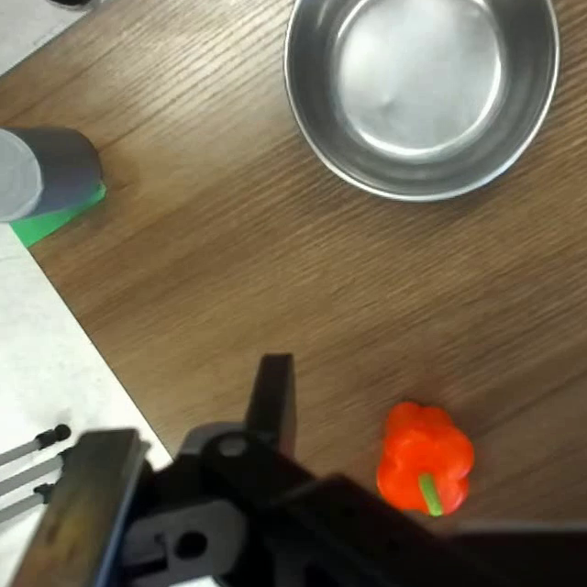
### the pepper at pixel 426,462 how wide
1.8 inches.

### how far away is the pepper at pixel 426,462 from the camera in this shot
13.3 inches.

